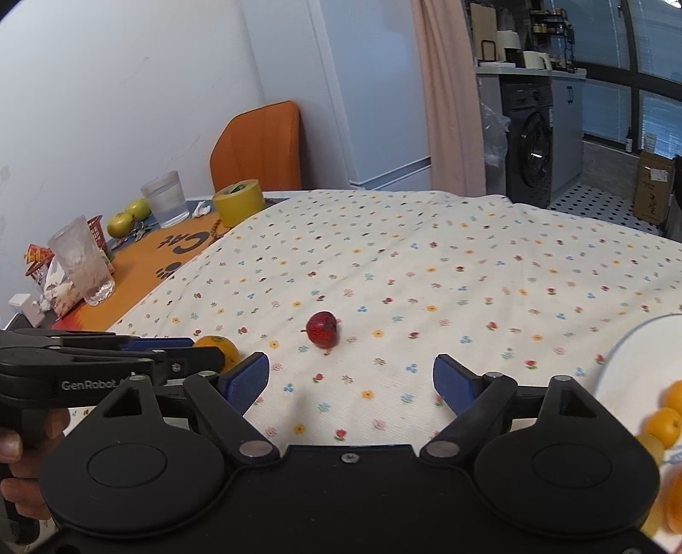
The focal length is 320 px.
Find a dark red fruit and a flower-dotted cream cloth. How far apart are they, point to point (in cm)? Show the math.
Dark red fruit: pixel (320, 327), depth ≈ 21.9 cm
Flower-dotted cream cloth: pixel (527, 293), depth ≈ 22.6 cm
Offset in the image plane ≈ 16.3 cm
Depth offset = 22.6 - 21.9 = 0.7 cm
Distance = √(offset in the image plane² + depth offset²) = √(16.3² + 0.7²) = 16.3 cm
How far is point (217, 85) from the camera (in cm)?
100.3
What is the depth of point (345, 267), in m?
0.306
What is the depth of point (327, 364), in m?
0.214
